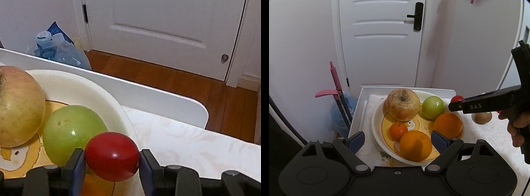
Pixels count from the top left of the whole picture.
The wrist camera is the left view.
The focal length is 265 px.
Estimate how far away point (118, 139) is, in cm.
13.1
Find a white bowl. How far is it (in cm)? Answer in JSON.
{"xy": [71, 76], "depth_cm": 23.2}
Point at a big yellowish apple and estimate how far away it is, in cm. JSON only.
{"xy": [5, 105], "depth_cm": 18.5}
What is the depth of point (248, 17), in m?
0.898
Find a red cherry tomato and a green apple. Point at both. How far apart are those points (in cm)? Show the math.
Red cherry tomato: at (112, 161), depth: about 12.5 cm
Green apple: at (71, 132), depth: about 17.9 cm
Gap in the image plane: about 2.8 cm
Depth gap = 17.9 - 12.5 = 5.4 cm
Total distance = sqrt(gap in the image plane^2 + depth gap^2) = sqrt(2.8^2 + 5.4^2) = 6.1 cm
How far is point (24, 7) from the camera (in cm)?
93.8
